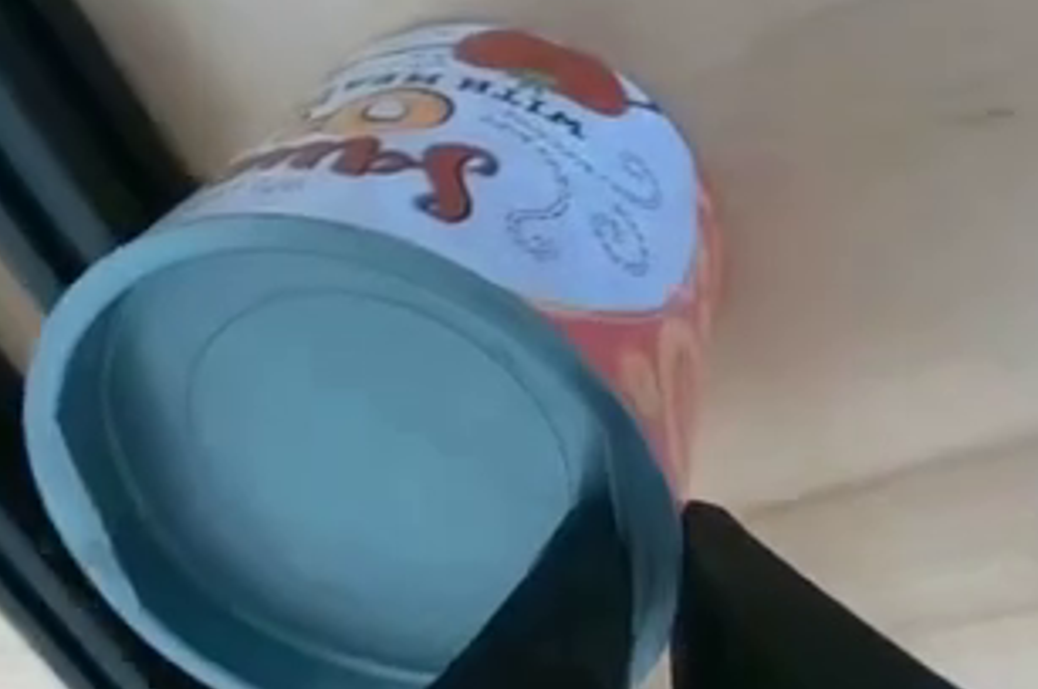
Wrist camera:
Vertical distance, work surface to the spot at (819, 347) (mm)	0
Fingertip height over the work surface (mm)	47
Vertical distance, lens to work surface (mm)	129
